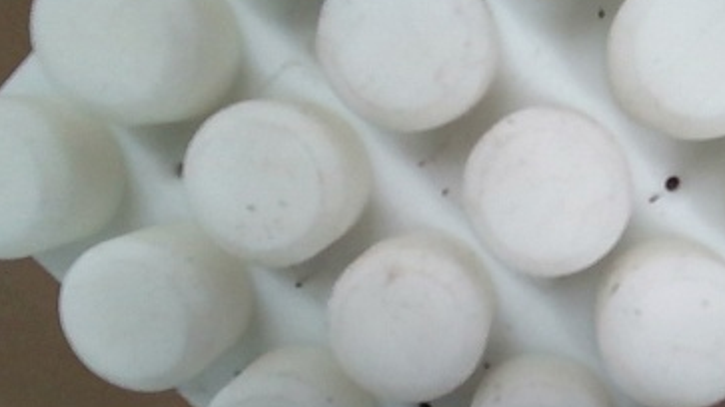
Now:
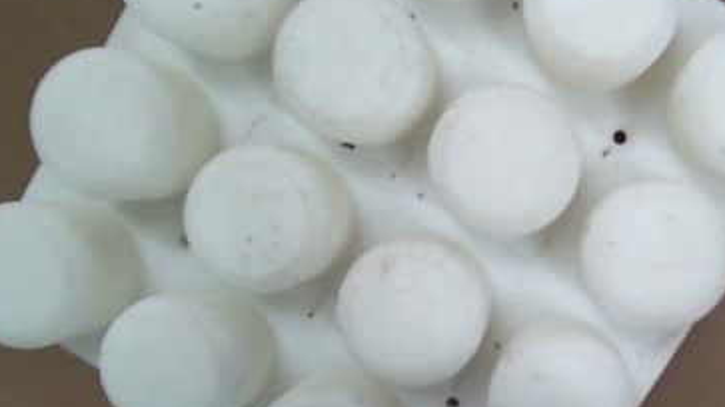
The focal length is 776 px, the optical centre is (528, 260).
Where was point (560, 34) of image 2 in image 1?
moved
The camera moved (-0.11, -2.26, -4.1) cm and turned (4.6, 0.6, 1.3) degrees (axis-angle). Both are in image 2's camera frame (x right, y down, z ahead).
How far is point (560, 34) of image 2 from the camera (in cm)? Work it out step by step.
In image 1: it moved, so can't triangulate
Depth by eye ≈ 12.6 cm
